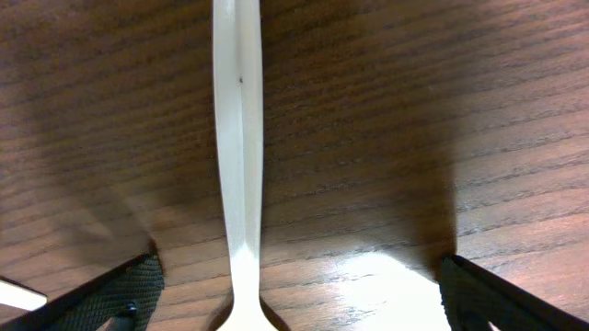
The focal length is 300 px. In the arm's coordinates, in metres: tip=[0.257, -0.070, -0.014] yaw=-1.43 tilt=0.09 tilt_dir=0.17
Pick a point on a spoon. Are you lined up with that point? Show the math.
Spoon: at (240, 108)
Spot straight below the gripper: (294, 270)
Offset right in the picture ≈ -0.014 m
Offset up in the picture ≈ 0.052 m
Picture right, in the arm's axes = (cos(yaw), sin(yaw)) = (cos(-1.43), sin(-1.43)) = (0.140, -0.990)
Picture up, in the arm's axes = (-sin(yaw), cos(yaw)) = (0.990, 0.140)
Move = offset right × picture right + offset up × picture up = -0.014 × (0.140, -0.990) + 0.052 × (0.990, 0.140) = (0.050, 0.021) m
Target = tip + move = (0.257, -0.070) + (0.050, 0.021) = (0.307, -0.049) m
Length of the move = √(0.050² + 0.021²) = 0.054 m
Lined up (within 0.02 m)? 0.054 ≥ 0.02, so no
